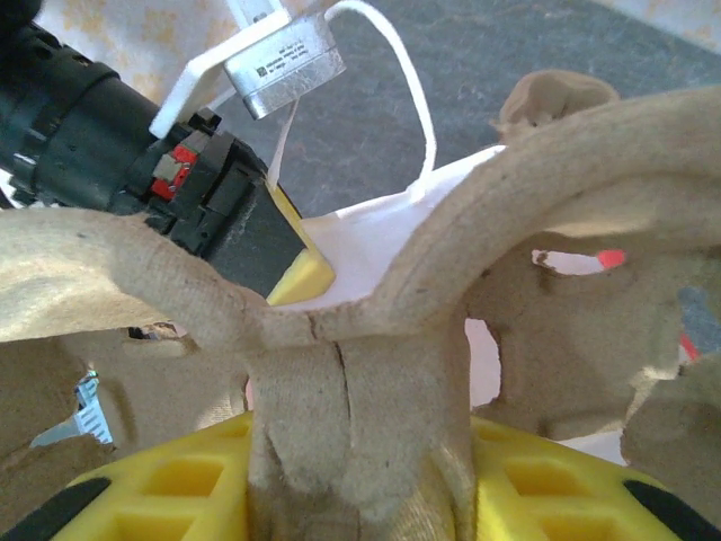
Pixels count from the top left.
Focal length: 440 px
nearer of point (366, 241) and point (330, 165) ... point (366, 241)
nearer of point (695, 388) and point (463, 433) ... point (463, 433)
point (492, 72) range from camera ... 57.8 centimeters
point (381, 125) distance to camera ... 58.1 centimeters
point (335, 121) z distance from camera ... 60.2 centimeters
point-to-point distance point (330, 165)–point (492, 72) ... 24.7 centimeters
